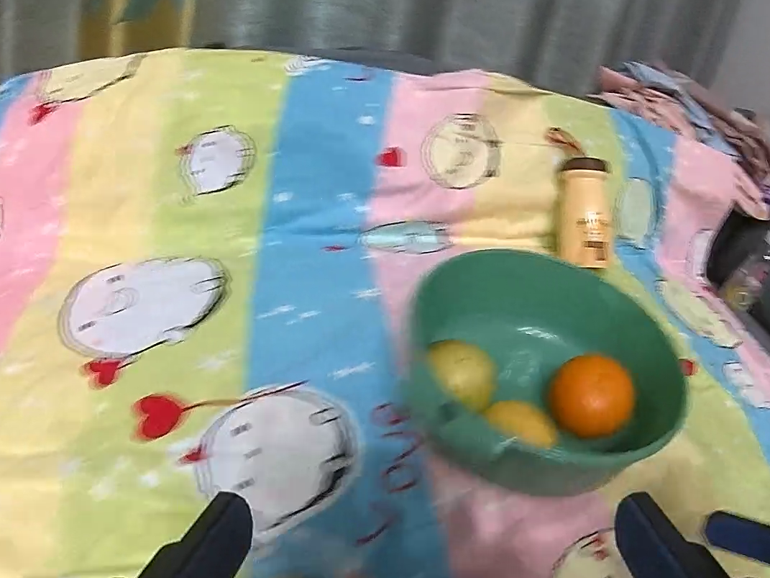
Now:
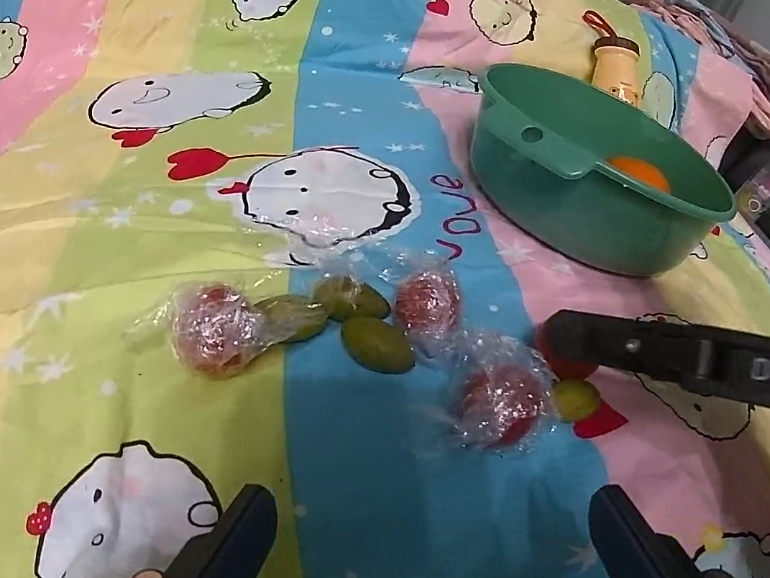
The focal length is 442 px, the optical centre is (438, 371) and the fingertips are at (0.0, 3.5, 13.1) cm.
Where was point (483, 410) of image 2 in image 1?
out of view
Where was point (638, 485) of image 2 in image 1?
out of view
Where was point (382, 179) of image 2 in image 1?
[325, 426]
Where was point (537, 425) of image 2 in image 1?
out of view
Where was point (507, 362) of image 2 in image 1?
out of view
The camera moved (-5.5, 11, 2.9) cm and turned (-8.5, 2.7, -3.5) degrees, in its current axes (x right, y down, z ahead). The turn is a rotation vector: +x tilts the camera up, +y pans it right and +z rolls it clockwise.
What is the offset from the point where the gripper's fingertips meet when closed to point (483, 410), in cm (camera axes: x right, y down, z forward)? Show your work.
Same point in image 1: out of view, so can't triangulate
Depth by eye ~ 15.2 cm
Right of the camera = (x - centre x) * depth / focal length = (483 - 438) * 15.2 / 442 = 1.5 cm
Down from the camera = (y - centre y) * depth / focal length = (410 - 371) * 15.2 / 442 = 1.3 cm
Offset = (right, down, depth) - fingertips = (1.5, 1.3, 15.2) - (0.0, 3.5, 13.1) = (1.5, -2.2, 2.1) cm
Between the fingers? no
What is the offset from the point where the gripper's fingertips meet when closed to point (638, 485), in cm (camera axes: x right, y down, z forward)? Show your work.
Same point in image 1: out of view, so can't triangulate
Depth by eye ~ 16.9 cm
Right of the camera ~ 8.5 cm
Down from the camera ~ 4.8 cm
Offset = (right, down, depth) - fingertips = (8.5, 4.8, 16.9) - (0.0, 3.5, 13.1) = (8.5, 1.3, 3.8) cm
Between the fingers? no
